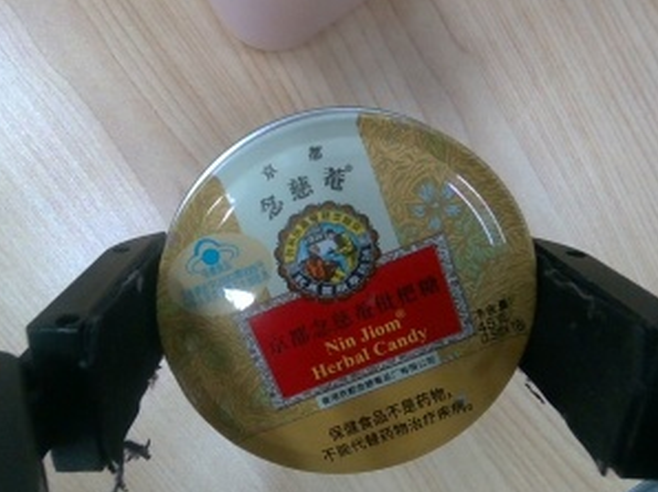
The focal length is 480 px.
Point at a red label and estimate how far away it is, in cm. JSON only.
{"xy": [321, 338], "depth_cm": 8.2}
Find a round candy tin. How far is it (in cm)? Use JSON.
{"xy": [347, 279], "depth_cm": 8.0}
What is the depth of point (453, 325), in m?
0.083
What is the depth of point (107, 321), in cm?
7.0
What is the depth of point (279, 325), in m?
0.081
